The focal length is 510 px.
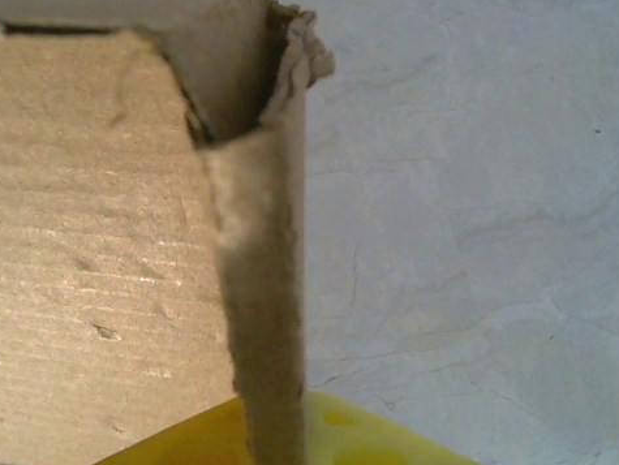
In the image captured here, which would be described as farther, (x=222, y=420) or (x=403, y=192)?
(x=403, y=192)

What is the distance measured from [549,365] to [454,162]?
184 millimetres

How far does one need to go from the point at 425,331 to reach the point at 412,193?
0.307ft

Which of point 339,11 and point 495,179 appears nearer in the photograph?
point 339,11

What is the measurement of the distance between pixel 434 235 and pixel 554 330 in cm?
14.4

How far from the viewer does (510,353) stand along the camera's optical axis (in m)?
0.390

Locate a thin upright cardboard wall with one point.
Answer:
(263, 304)

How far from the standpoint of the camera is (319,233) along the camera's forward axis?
310mm

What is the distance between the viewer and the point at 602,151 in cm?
43.0

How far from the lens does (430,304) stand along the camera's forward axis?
0.353 m

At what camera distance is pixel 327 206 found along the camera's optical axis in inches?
12.27

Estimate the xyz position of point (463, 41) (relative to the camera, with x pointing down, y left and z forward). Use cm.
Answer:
(-13.2, -10.5, 35.6)

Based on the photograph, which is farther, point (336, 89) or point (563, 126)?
point (563, 126)

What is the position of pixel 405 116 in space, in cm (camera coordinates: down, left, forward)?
(-7.5, -6.2, 33.6)

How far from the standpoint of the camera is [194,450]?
0.071 metres

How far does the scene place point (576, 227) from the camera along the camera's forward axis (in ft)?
1.375

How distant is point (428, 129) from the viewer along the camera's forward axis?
1.131 feet

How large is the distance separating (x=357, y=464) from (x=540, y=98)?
1.267 feet
